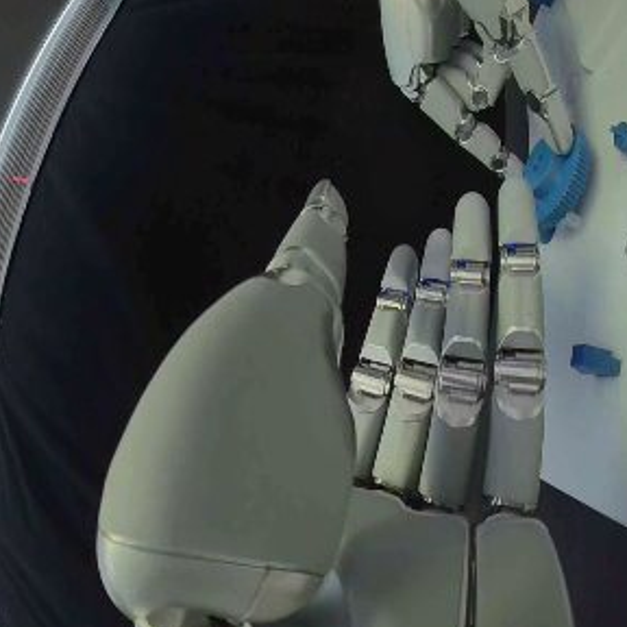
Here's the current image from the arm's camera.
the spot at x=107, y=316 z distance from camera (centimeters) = 70
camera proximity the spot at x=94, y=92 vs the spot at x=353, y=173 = spot at x=353, y=173
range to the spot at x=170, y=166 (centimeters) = 71
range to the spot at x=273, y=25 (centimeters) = 70
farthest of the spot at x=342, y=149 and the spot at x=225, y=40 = spot at x=225, y=40
